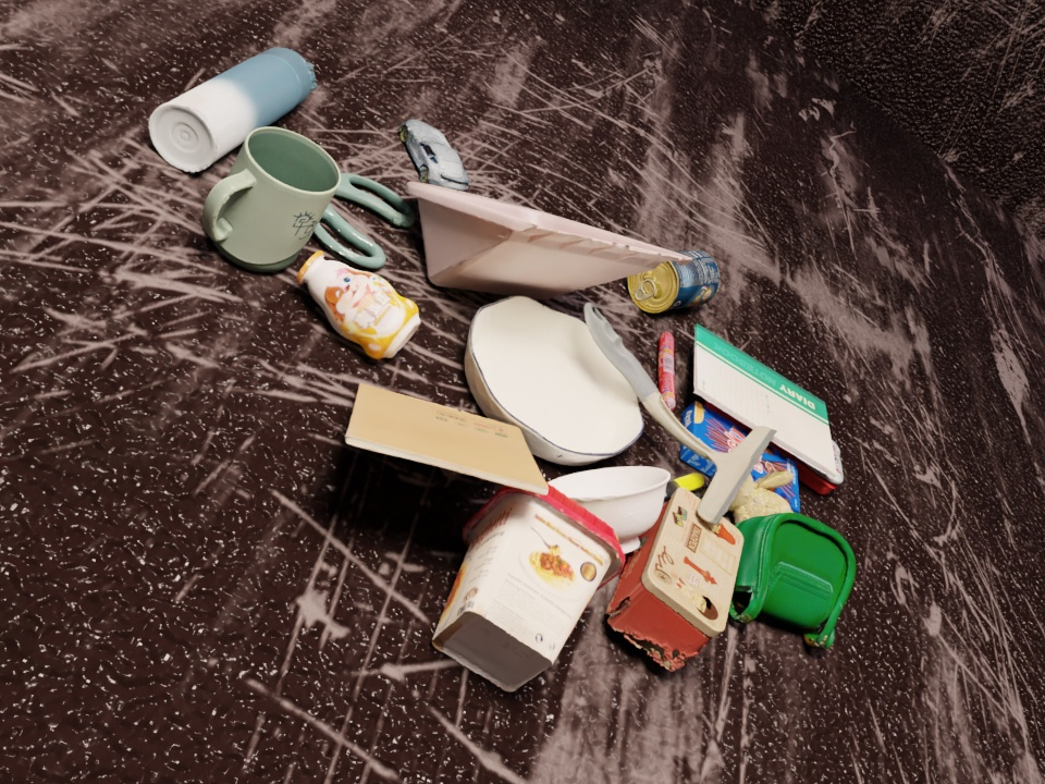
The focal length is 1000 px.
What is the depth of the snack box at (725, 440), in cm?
115.3
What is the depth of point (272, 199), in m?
0.82
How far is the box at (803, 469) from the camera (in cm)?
123.6
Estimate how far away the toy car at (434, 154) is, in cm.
117.1
